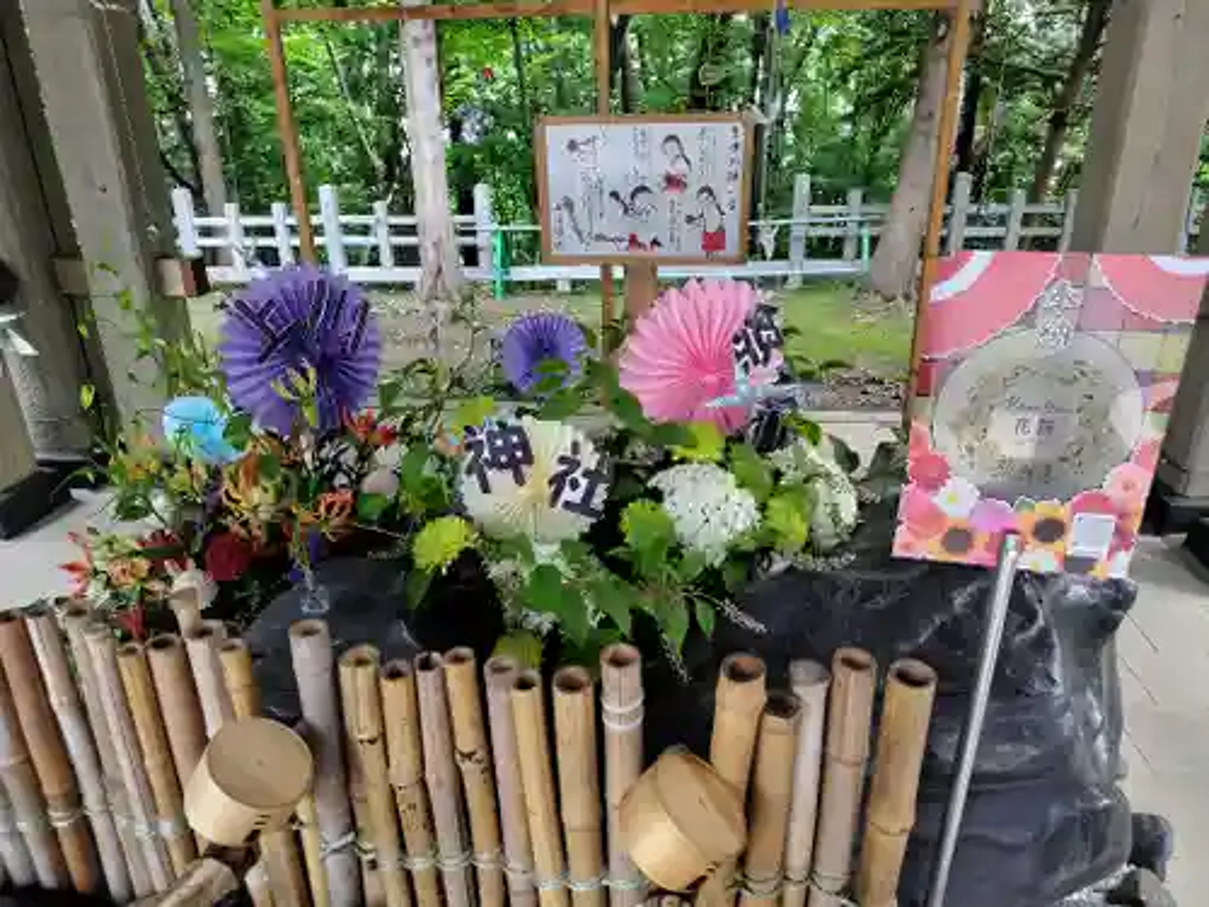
What's the distance between the bamboo pole located at [78, 746] and the wooden picture frame located at [649, 122]?
(a) 1.25 m
(b) 1.77 m
(c) 0.88 m
(d) 2.51 m
Answer: (b)
I'm trying to figure out if the wooden picture frame or the bamboo pole located at [78, 746] is closer to the camera. Which?
(a) the wooden picture frame
(b) the bamboo pole
Answer: (b)
Camera-to-cut bamboo stalk located at [107, 748] range?
(a) 3.05 m
(b) 1.62 m
Answer: (b)
Please give distance of the spot at pixel [1089, 325] from the cut bamboo stalk located at [107, 748].
(a) 0.88 m
(b) 1.33 m
Answer: (b)
Give the 3D distance separating the spot at pixel [975, 388] and the flower arrangement located at [484, 472].
(a) 0.60 m
(b) 2.27 m
(c) 0.31 m
(d) 1.17 m
Answer: (a)
Is the flower arrangement less than 1.2 m out from the lens?
(a) No
(b) Yes
Answer: (a)
Find the distance between the spot at pixel [975, 388] and the camera.
(a) 1.34 m
(b) 2.59 m
Answer: (a)
Work out how far the spot at pixel [772, 637] is from the camera's viewpoint.
(a) 1.60 m
(b) 2.36 m
(c) 1.09 m
Answer: (a)
